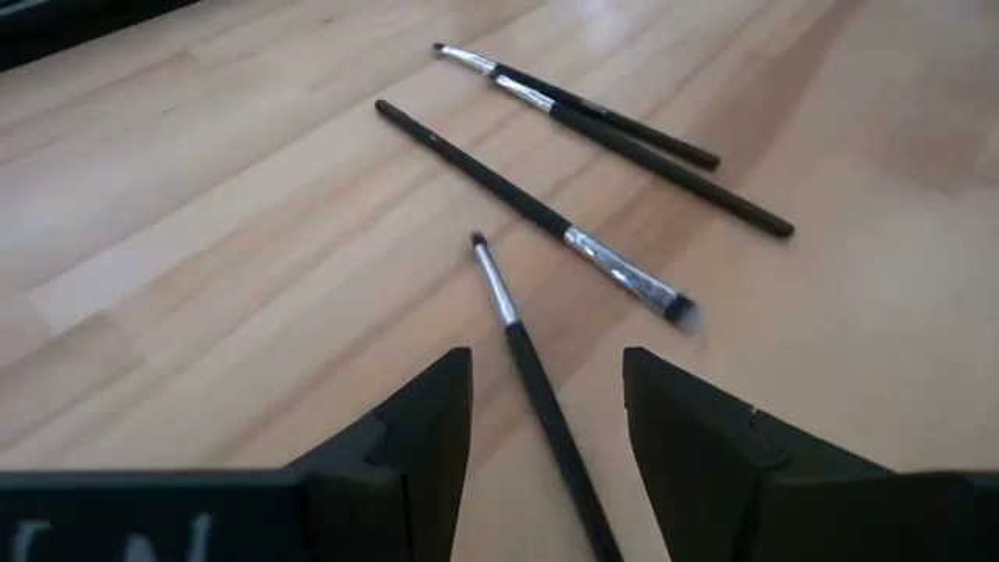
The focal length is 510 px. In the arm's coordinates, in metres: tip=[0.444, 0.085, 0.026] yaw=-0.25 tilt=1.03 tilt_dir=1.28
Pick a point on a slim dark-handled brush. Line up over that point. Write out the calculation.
Slim dark-handled brush: pixel (523, 367)
Going straight down, the gripper lands at: (535, 431)
Offset right in the picture ≈ -0.003 m
Offset up in the picture ≈ 0.018 m
Picture right, in the arm's axes = (cos(yaw), sin(yaw)) = (cos(-0.25), sin(-0.25)) = (0.969, -0.247)
Picture up, in the arm's axes = (-sin(yaw), cos(yaw)) = (0.247, 0.969)
Move = offset right × picture right + offset up × picture up = -0.003 × (0.969, -0.247) + 0.018 × (0.247, 0.969) = (0.002, 0.018) m
New position = tip + move = (0.444, 0.085) + (0.002, 0.018) = (0.446, 0.103) m
Distance to move = √(0.002² + 0.018²) = 0.018 m
Lined up to begin with (within 0.02 m)? 0.018 < 0.02, so yes
